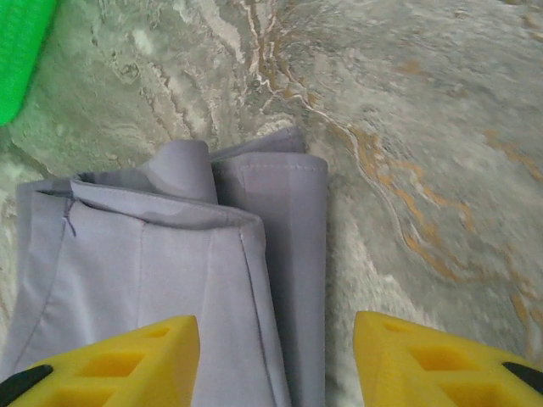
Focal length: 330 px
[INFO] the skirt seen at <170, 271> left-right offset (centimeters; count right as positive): -5.2
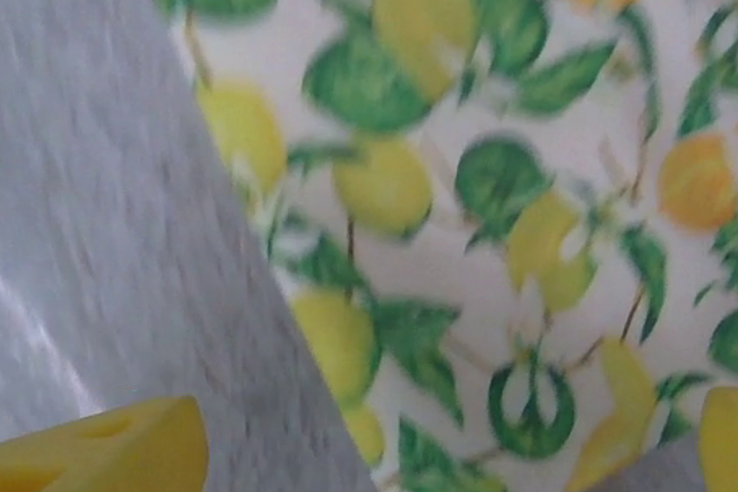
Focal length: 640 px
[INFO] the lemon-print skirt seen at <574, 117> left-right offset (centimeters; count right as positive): 2.7
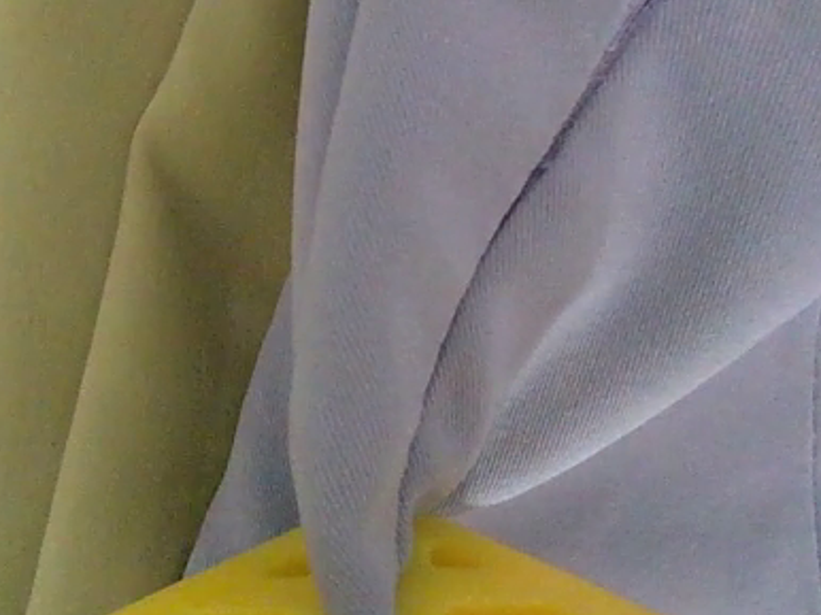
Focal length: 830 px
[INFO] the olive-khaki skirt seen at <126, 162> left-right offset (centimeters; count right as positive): -3.0
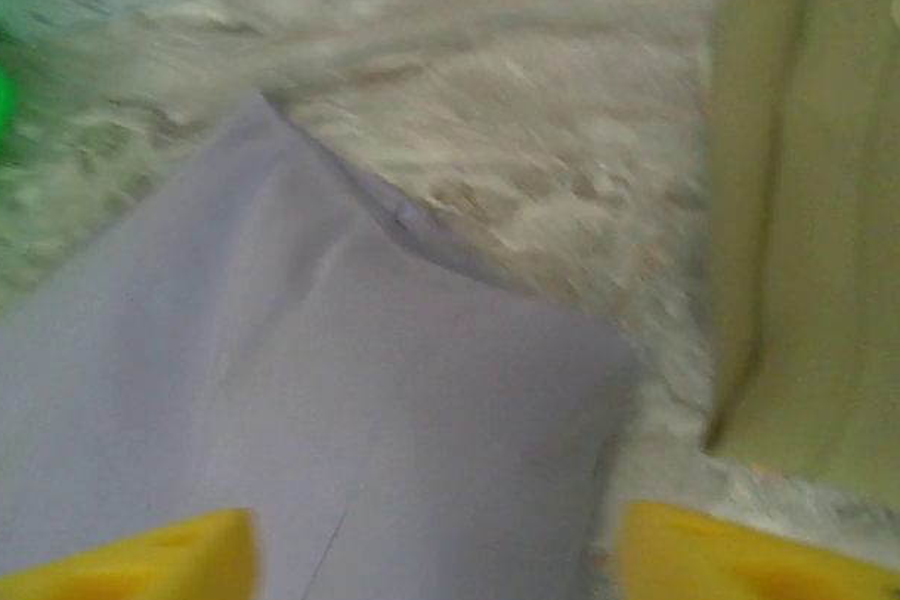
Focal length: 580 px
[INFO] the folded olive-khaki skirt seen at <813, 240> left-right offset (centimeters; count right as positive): 10.8
